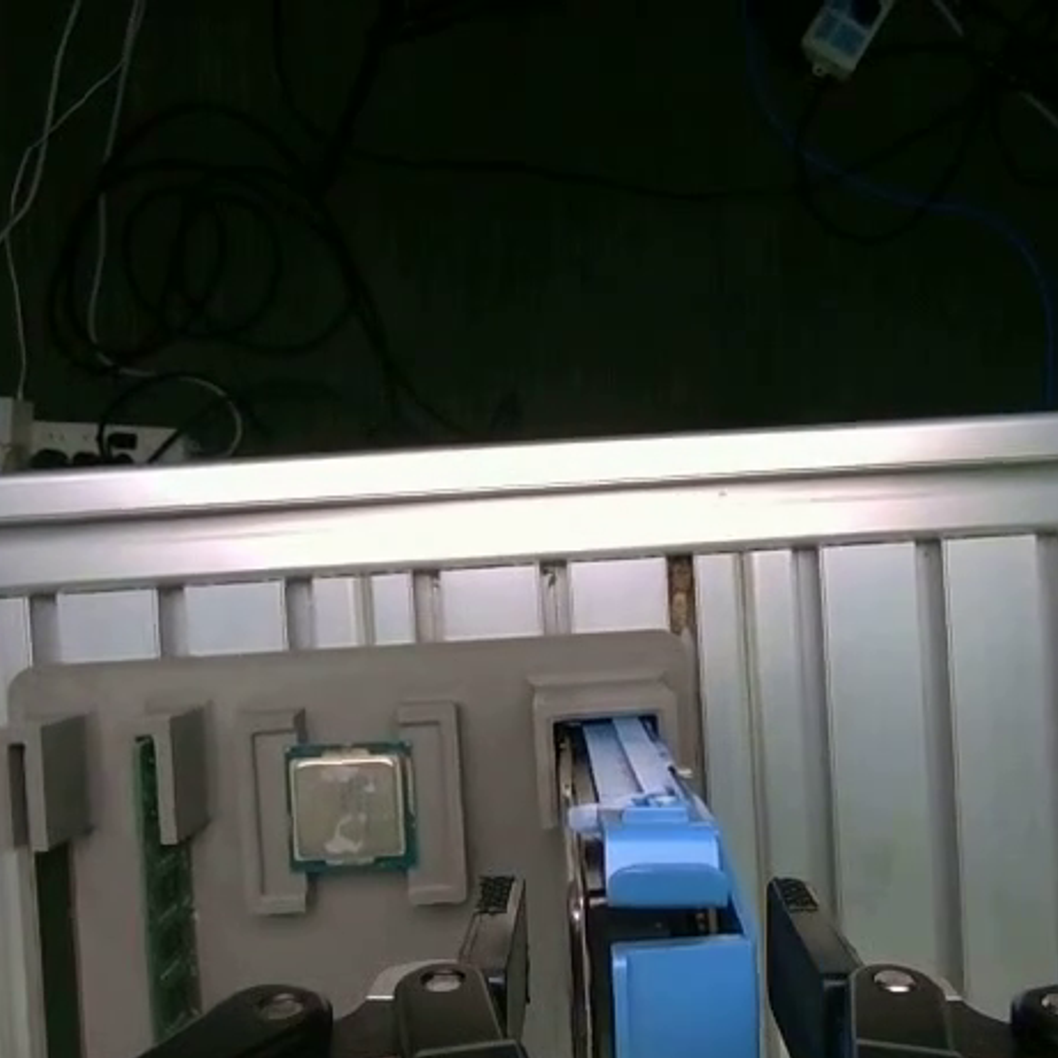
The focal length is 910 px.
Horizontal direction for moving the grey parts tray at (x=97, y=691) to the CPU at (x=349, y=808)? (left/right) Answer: right
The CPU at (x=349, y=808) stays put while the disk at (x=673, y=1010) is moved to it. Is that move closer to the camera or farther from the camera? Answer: farther
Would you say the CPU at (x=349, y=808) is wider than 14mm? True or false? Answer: true
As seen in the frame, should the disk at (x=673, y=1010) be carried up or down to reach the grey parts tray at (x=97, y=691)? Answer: up
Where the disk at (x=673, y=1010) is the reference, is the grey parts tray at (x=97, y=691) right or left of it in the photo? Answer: left
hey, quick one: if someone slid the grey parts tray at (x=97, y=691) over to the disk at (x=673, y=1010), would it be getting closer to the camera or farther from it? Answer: closer
